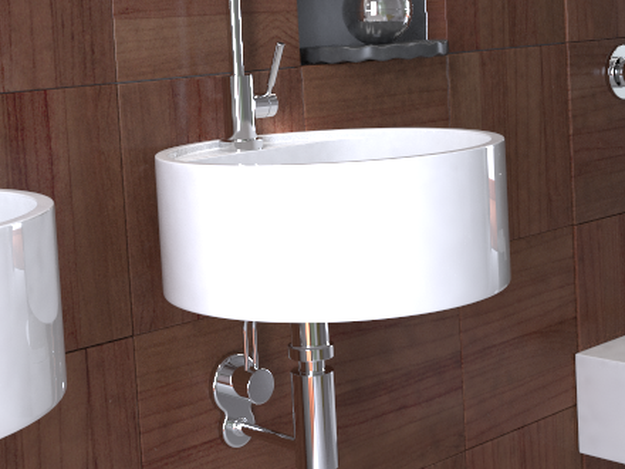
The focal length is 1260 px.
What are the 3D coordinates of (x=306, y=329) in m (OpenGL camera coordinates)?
(-0.01, -0.11, -1.56)

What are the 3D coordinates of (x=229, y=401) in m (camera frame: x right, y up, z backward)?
(-0.11, -0.22, -1.69)

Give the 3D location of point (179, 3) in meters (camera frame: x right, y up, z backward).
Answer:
(-0.17, 0.30, -1.59)

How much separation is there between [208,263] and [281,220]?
0.11m

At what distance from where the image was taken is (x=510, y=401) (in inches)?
84.5

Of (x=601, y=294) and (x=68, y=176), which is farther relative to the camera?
(x=601, y=294)

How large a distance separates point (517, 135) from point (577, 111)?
0.17 m

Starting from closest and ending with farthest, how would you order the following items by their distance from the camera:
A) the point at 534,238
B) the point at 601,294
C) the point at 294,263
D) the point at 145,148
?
the point at 294,263 → the point at 145,148 → the point at 534,238 → the point at 601,294

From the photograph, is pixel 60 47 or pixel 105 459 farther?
pixel 105 459

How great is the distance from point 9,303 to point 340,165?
1.40ft

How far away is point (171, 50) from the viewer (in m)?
1.59

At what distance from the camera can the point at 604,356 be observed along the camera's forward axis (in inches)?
88.0

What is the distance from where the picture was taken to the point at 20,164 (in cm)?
145

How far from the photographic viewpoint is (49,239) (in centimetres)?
107

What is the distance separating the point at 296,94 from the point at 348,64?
0.37 feet

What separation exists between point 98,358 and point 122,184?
216 mm

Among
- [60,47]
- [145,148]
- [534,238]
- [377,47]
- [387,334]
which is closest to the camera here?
[60,47]

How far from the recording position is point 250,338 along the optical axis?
1.73 metres

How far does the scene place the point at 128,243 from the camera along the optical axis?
1569 millimetres

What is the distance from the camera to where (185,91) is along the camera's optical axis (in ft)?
5.28

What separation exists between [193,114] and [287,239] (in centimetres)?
36

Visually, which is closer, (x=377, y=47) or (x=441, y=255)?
(x=441, y=255)

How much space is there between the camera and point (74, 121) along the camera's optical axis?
4.91 ft
